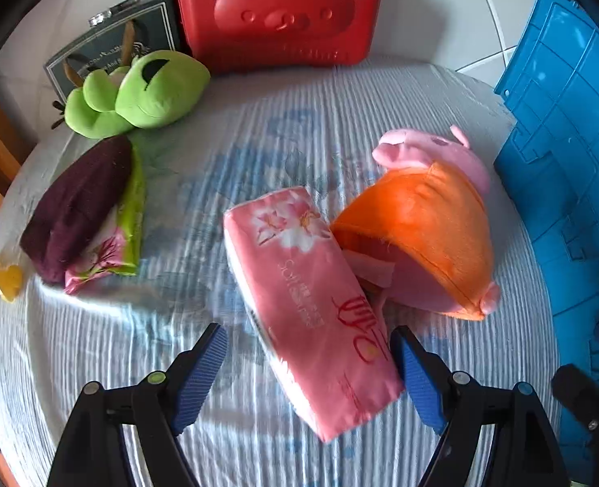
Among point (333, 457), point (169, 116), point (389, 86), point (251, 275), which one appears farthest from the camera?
point (389, 86)

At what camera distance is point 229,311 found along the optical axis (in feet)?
0.585

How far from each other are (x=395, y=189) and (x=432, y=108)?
11.56 inches

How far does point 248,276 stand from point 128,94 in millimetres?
246

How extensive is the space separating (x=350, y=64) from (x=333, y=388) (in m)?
0.433

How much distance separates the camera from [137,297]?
0.178 metres

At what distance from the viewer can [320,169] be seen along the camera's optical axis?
0.239 m

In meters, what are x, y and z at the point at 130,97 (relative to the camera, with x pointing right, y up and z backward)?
(-0.178, 0.158, -0.184)

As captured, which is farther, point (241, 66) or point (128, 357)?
point (241, 66)

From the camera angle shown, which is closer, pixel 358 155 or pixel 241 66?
pixel 358 155

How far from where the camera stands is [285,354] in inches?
3.71

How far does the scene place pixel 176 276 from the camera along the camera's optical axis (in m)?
0.188

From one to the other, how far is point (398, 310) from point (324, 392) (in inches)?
4.63

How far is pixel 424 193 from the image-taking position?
0.132 m

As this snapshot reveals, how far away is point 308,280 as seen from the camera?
106 mm

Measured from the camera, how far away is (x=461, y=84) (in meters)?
0.389

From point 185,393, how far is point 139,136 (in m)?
0.327

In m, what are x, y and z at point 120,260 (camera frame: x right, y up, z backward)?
(-0.153, -0.011, -0.173)

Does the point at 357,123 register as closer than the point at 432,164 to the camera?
No

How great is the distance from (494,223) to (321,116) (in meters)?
0.243

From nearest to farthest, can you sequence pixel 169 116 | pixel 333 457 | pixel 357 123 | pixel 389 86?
pixel 333 457, pixel 169 116, pixel 357 123, pixel 389 86

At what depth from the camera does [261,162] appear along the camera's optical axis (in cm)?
24.0

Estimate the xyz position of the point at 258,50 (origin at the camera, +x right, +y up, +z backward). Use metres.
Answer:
(-0.061, 0.280, -0.279)
